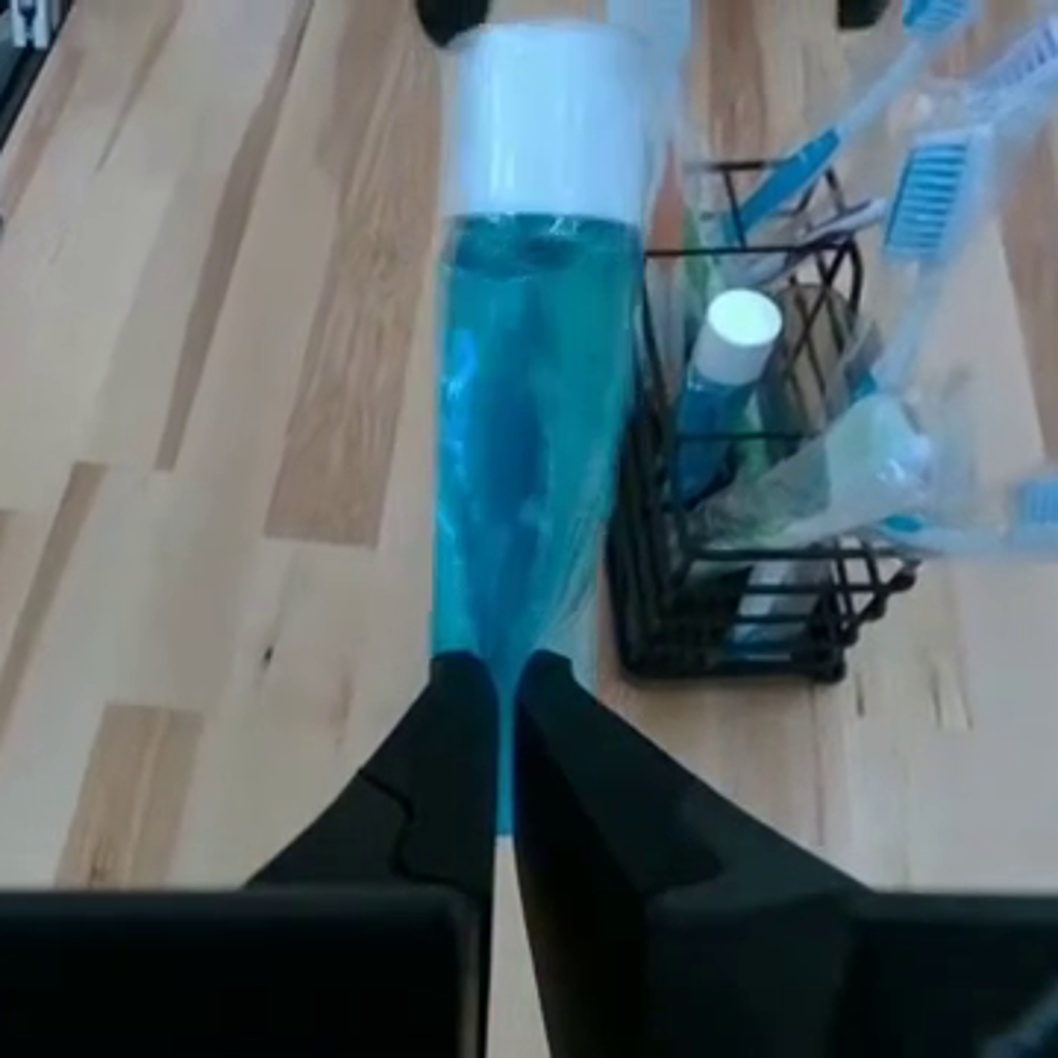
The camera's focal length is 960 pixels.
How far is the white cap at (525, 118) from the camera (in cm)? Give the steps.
Real span ≈ 2.1 cm
Edges: (447, 114), (649, 126)
Apparent span = √((649 − 447)² + (126 − 114)²) = 202 px
Distance = focal length × real span ÷ apparent span = 960 × 2.1 ÷ 202 = 10.0 cm
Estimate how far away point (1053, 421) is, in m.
0.388
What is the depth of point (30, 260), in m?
0.458
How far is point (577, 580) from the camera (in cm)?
10.7
